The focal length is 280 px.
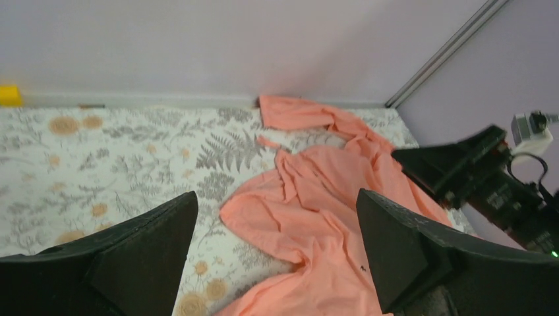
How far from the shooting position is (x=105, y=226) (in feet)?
1.330

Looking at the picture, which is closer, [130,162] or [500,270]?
[500,270]

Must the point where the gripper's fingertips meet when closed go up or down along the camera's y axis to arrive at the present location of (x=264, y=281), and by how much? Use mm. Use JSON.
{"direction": "down", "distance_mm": 159}

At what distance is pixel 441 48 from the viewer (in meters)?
0.760

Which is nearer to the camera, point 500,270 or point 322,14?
point 500,270

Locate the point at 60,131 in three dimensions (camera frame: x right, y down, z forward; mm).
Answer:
(-356, -47, 453)

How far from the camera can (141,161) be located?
18.89 inches

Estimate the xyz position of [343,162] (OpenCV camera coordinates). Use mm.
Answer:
(137, 3, 616)

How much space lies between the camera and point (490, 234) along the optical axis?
2.349 ft

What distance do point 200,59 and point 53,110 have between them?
0.853 feet

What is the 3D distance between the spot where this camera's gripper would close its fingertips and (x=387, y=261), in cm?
6.3

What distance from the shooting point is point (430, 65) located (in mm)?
801

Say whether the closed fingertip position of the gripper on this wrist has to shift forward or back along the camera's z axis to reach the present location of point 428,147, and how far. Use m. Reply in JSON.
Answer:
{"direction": "forward", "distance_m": 0.211}

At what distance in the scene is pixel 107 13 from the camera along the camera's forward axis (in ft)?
1.330

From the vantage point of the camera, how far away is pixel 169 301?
4.43 inches

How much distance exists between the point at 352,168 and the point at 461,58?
45.9 cm

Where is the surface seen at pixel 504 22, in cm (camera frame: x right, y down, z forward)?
(52.7, -32.8, 66.0)

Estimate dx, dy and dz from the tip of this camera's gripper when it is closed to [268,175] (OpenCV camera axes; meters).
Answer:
(-0.022, 0.010, 0.414)

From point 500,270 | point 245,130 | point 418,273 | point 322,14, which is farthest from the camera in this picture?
point 245,130

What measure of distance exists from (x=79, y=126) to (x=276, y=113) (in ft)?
1.245

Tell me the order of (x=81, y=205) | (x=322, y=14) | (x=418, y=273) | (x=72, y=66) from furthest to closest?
1. (x=322, y=14)
2. (x=72, y=66)
3. (x=81, y=205)
4. (x=418, y=273)

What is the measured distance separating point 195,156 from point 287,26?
0.982 ft

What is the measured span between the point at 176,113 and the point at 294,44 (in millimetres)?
277

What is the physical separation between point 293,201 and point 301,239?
8.7cm

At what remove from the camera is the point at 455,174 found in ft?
1.096

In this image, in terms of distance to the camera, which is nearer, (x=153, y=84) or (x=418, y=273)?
(x=418, y=273)

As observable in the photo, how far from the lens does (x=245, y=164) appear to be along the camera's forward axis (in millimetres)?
563
